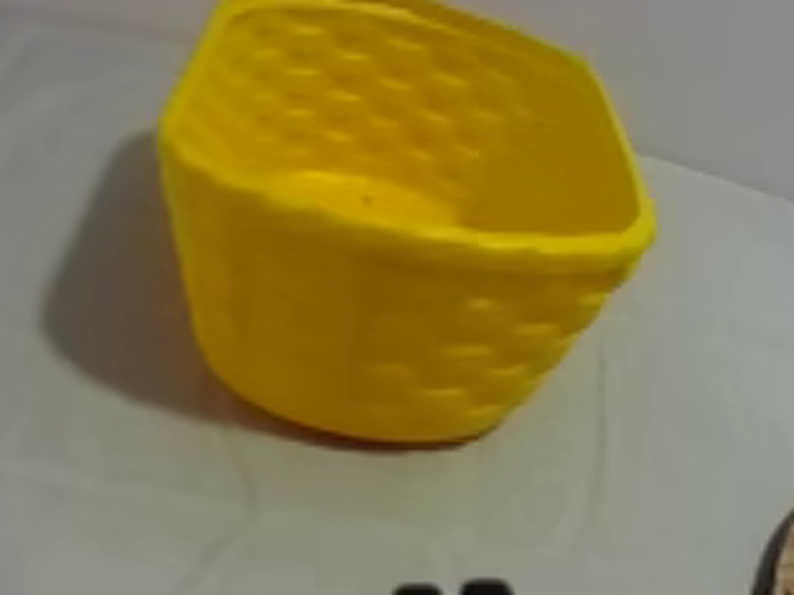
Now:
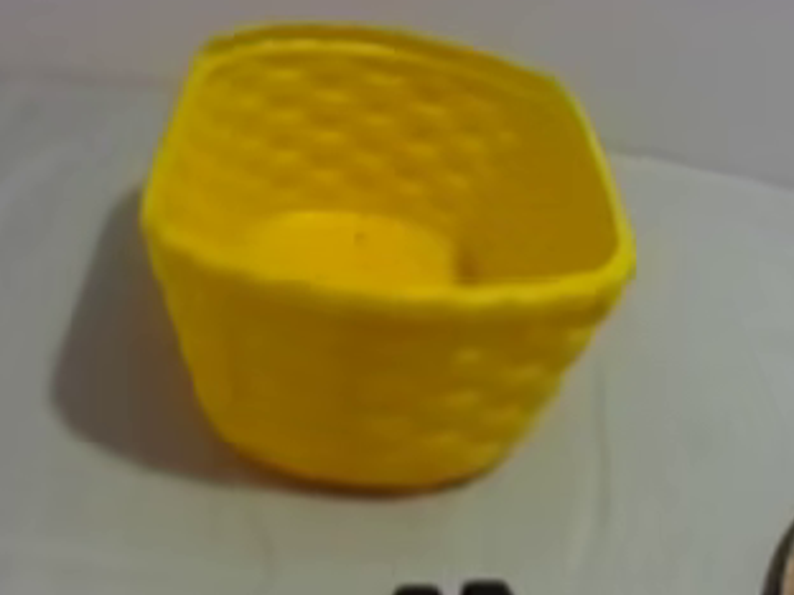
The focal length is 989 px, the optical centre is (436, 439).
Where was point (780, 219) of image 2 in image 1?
[782, 231]
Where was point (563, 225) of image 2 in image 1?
[578, 197]
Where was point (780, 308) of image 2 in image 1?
[779, 314]
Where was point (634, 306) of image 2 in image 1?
[641, 287]
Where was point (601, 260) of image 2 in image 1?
[622, 224]
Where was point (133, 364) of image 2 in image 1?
[127, 300]
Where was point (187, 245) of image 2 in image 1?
[205, 163]
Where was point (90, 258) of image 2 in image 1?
[91, 195]
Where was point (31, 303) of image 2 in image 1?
[28, 233]
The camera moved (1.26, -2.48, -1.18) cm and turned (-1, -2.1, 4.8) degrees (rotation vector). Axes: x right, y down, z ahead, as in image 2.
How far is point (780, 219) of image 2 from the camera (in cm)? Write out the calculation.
Same point in image 1: (782, 231)
Lens distortion: too large to triangulate
Depth by eye ≈ 68.4 cm
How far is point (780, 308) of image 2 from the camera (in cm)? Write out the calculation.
Same point in image 1: (779, 314)
Lens distortion: too large to triangulate
Depth by eye ≈ 59.4 cm
